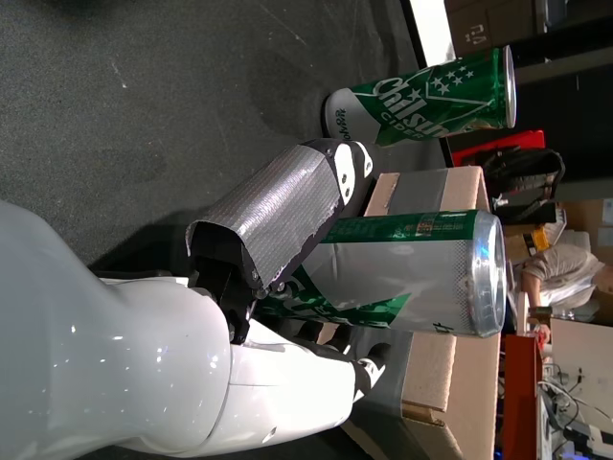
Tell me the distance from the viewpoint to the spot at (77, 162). The spot at (77, 162) sits 144 mm from the camera.
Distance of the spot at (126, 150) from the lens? The image puts the spot at (126, 150) at a depth of 161 mm.
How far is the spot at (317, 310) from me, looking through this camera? In camera coordinates, the spot at (317, 310) has a depth of 174 mm.
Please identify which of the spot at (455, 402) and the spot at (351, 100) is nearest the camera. Between the spot at (455, 402) and the spot at (351, 100), the one closer to the camera is the spot at (351, 100).
